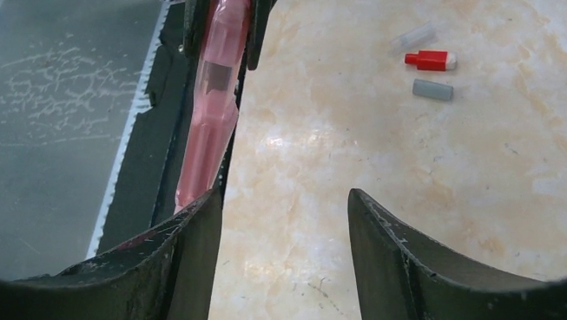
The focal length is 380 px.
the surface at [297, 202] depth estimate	0.31 meters
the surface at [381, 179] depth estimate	0.29 meters
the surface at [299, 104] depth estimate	0.35 meters
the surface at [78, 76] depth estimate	0.47 meters
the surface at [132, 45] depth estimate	0.46 meters
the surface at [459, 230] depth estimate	0.26 meters
